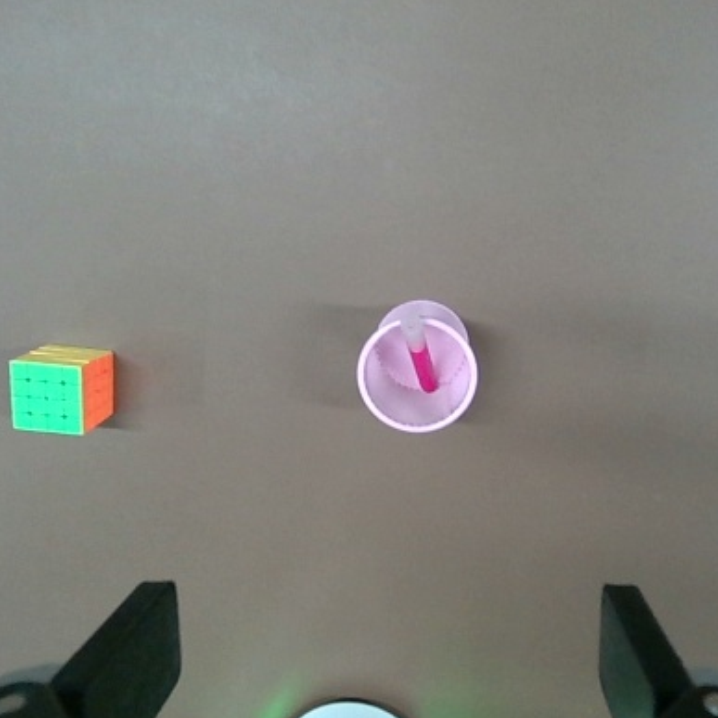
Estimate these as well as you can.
1. Robot, how far forward along the tool axis is the pink marker near (412, 325) from your fingertips?
Options: 377 mm | 213 mm
377 mm
2. Tell me if the tool tip is pointed at the pink marker near (412, 325) with no more than 24 mm of miss.
Options: Yes | No
No
